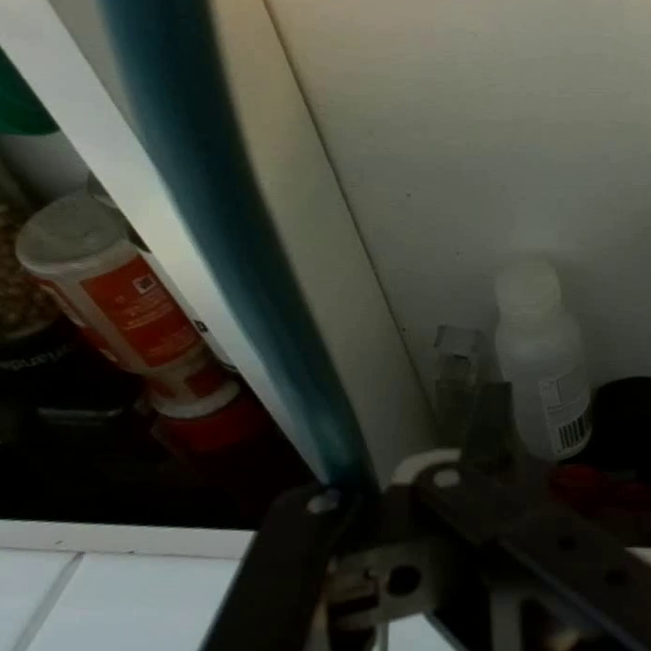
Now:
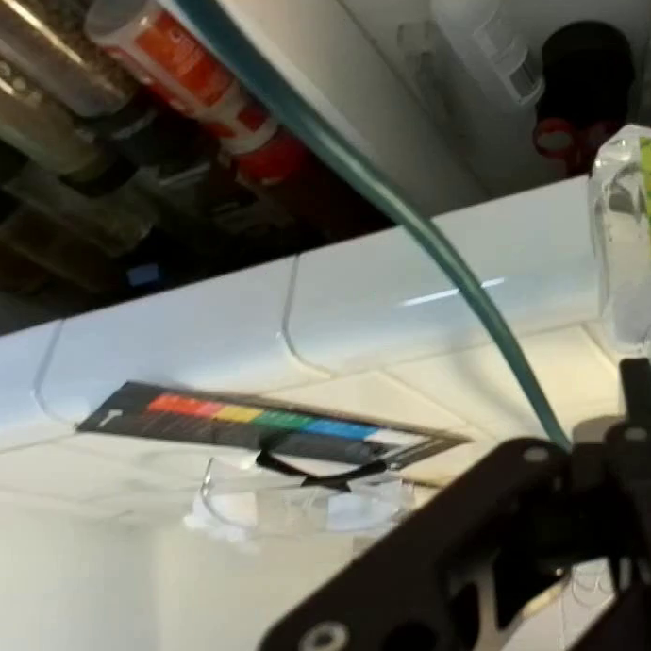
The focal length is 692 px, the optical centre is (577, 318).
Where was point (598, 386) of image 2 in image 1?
out of view
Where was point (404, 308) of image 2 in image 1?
out of view
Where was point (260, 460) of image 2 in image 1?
out of view
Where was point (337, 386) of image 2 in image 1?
out of view
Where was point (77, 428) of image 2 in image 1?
out of view
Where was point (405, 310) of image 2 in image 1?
out of view
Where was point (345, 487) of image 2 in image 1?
out of view
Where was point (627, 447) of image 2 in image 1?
on the gripper
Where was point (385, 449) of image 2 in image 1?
out of view
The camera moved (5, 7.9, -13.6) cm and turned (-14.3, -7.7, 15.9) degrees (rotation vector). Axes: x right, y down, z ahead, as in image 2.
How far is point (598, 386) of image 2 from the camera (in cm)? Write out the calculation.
In image 1: out of view, so can't triangulate
Depth by eye ≈ 40.0 cm
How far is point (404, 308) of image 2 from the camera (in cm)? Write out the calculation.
In image 1: out of view, so can't triangulate
Depth by eye ≈ 31.7 cm
